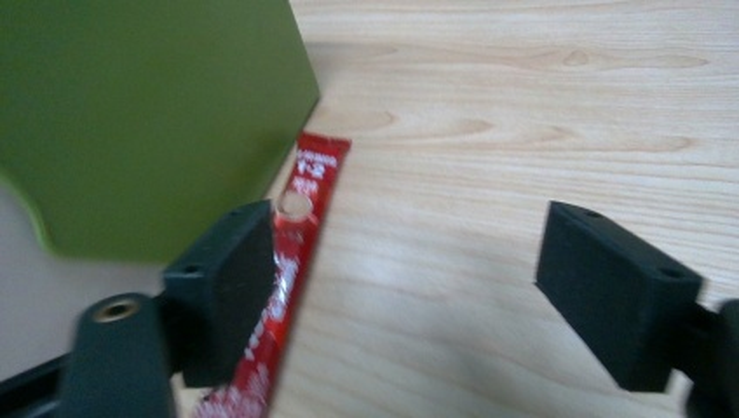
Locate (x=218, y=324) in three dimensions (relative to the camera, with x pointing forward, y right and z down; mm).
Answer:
(69, -27, 21)

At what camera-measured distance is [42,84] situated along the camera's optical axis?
0.299 feet

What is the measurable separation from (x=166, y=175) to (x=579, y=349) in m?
0.150

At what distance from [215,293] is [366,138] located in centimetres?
14.5

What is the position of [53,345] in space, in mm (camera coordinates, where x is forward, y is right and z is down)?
(103, -87, 38)

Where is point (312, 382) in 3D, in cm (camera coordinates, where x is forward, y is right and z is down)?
(13.4, -2.0, 6.2)

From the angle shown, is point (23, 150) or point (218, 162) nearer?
point (23, 150)

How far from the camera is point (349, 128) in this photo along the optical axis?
208 mm

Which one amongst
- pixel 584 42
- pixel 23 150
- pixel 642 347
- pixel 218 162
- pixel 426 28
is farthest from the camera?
pixel 426 28

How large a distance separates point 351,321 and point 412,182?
70 millimetres

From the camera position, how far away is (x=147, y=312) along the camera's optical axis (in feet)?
0.203

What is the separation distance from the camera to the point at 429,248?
156mm

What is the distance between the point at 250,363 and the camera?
5.37 inches

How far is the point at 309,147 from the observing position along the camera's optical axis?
0.199 meters

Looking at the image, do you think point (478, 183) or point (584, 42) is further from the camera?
point (584, 42)

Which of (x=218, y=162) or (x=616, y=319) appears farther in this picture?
(x=218, y=162)

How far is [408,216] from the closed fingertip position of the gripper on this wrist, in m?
0.055

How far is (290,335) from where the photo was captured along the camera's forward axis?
146 mm

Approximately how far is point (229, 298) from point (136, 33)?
0.293 ft

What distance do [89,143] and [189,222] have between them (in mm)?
46

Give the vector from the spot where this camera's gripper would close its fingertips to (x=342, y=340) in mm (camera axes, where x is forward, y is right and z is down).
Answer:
(28, -19, 42)

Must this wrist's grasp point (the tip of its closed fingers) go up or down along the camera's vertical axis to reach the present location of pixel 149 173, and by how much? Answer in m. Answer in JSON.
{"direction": "up", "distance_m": 0.018}

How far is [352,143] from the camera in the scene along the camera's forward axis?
7.86 inches

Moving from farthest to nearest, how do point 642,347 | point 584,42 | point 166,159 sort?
point 584,42 > point 166,159 > point 642,347

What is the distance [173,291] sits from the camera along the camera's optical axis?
0.216 ft

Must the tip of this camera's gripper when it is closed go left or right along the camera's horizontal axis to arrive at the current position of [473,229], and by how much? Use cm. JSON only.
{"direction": "right", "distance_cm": 3.4}

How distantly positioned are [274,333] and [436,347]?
0.195ft
